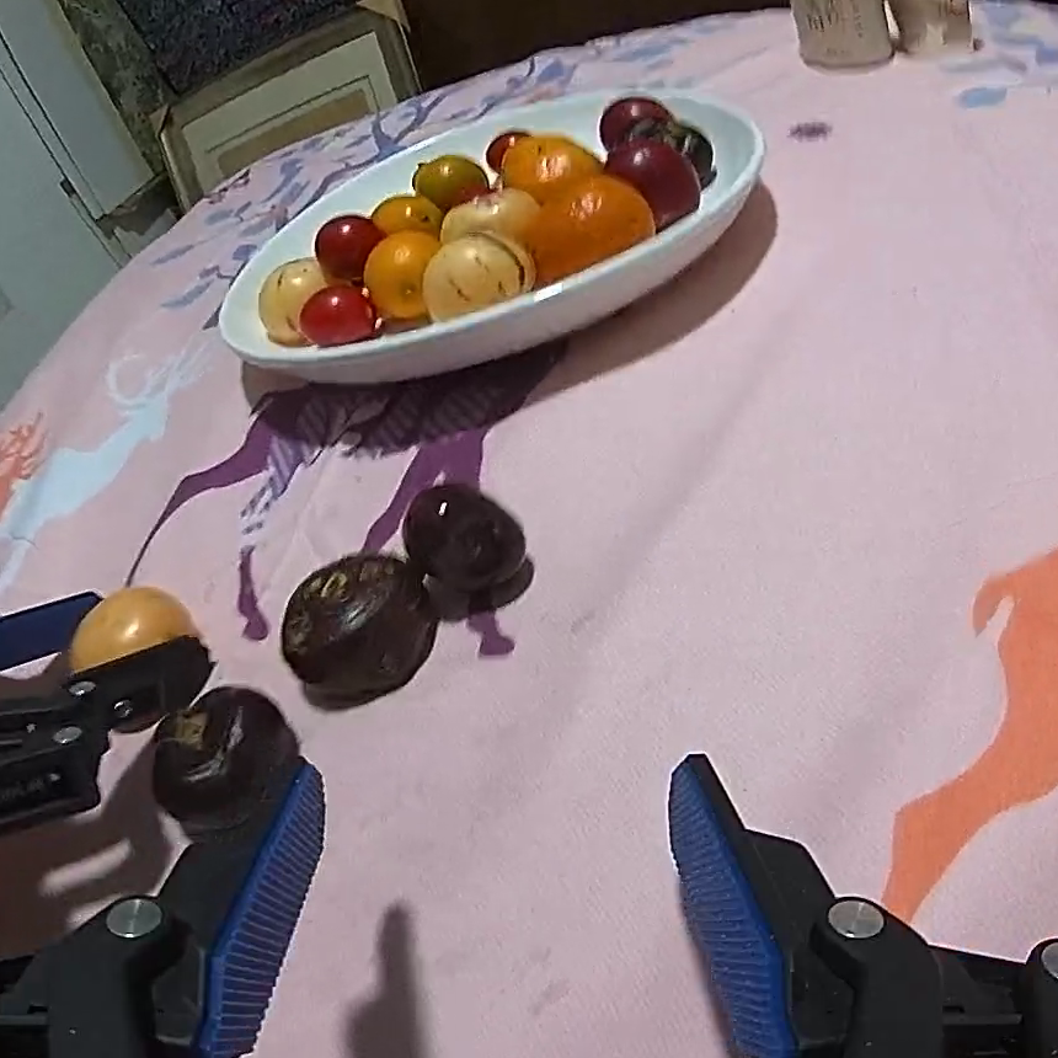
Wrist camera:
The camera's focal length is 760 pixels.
[request] right or left: where does the dark purple fruit at (361, 621) have to go to get to the white plate at (539, 316)?
[reply] Right.
[request] Taking the dark purple fruit at (361, 621) as the fixed target, in which direction, right or left, must the paper cup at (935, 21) travel within the frame?
[reply] Left.
[request] Is the dark purple fruit at (361, 621) narrow enough for gripper fingers that max out at 20 mm?
[reply] No.
[request] i need to know: does the paper cup go farther from the camera or closer to the camera when it's moved to the dark purple fruit at (361, 621)?
[reply] Closer.
[request] Down or up: in the picture, where is the white plate at (539, 316) compared with the dark purple fruit at (361, 621)?
[reply] Up.
[request] The paper cup is fixed in place. Closer to the camera or farther from it: which way does the white plate at (539, 316) have to go to reach it?
[reply] Farther.
[request] In the photo, compared with the paper cup, is the white plate at (539, 316) down or up?
[reply] Down.
